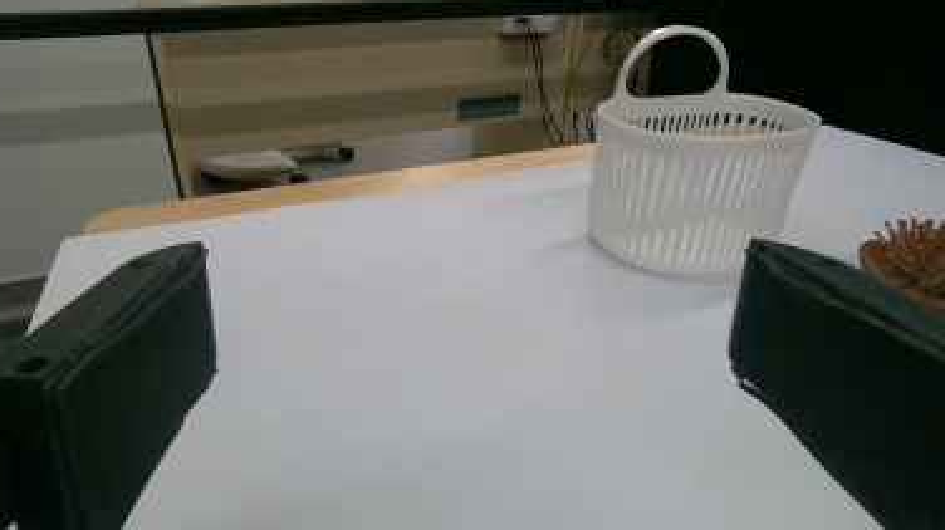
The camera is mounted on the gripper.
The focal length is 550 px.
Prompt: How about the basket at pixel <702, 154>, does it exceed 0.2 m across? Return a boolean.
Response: False

